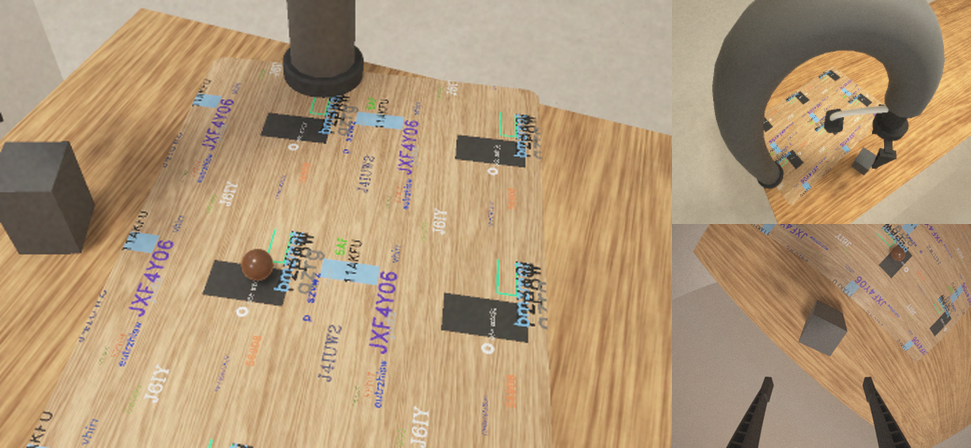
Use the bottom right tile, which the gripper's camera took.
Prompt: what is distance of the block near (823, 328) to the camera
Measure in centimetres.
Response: About 22.2 centimetres.

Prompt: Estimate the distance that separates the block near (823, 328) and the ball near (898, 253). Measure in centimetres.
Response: ~18.3 centimetres

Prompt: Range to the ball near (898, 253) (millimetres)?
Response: The ball near (898, 253) sits about 207 millimetres away.

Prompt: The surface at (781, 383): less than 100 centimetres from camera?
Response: Yes

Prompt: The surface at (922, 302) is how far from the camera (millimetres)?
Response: I'd say 269 millimetres.

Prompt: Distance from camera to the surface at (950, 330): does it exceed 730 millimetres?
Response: No

